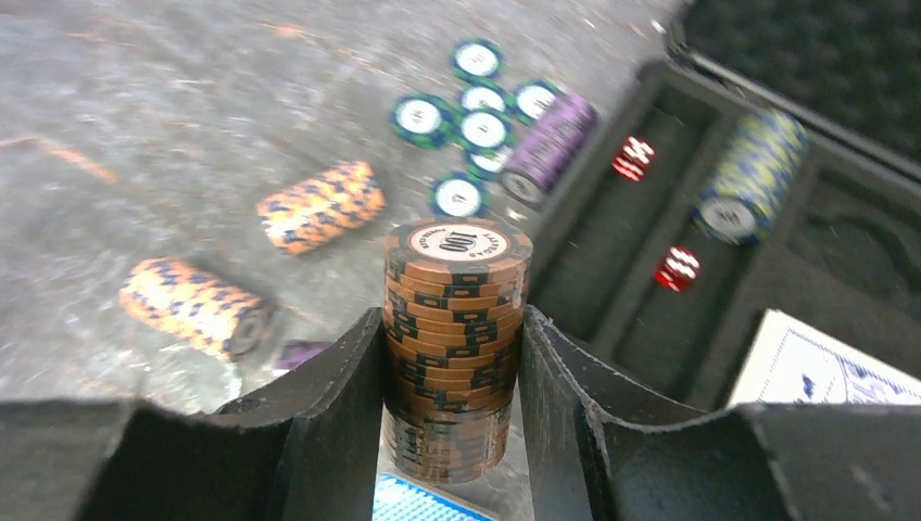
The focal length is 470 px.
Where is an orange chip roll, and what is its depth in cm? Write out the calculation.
Location: (174, 295)
Edges: (181, 337), (210, 274)
Size in the image = sqrt((210 - 181)^2 + (337 - 274)^2) = 69 px
Physical size ≈ 3.8 cm
Depth = focal length * physical size / size in the image = 470 * 3.8 / 69 = 25.9 cm
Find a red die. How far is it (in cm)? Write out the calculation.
Location: (679, 268)
Edges: (668, 287), (690, 251)
Size in the image = sqrt((690 - 668)^2 + (287 - 251)^2) = 42 px
Physical size ≈ 2.3 cm
Depth = focal length * physical size / size in the image = 470 * 2.3 / 42 = 25.7 cm
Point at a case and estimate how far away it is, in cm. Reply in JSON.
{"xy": [817, 59], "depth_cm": 28.6}
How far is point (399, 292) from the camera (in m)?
0.118
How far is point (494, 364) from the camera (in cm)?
12.2
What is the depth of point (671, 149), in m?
0.292
